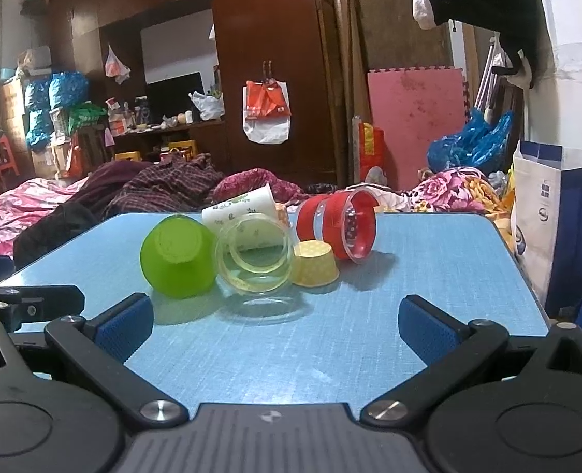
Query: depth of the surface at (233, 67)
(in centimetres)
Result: 258.2
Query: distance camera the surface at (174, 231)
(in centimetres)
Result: 33.3
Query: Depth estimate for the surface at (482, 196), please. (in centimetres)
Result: 112.5
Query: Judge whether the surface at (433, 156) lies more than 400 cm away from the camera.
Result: No.
